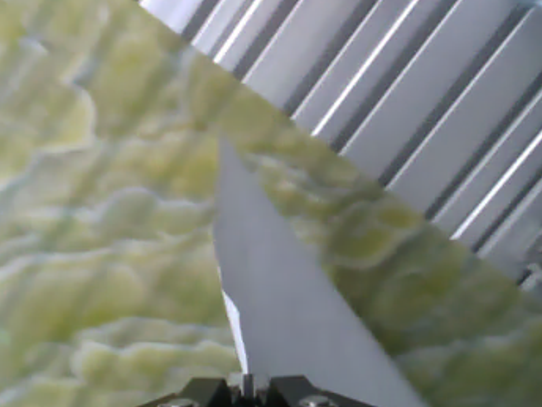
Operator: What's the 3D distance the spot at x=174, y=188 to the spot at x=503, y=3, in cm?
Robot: 23.5
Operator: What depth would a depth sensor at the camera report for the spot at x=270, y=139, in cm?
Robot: 45.5
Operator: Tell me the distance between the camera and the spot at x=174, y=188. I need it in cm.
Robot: 46.4
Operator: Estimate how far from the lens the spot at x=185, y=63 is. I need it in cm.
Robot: 44.1
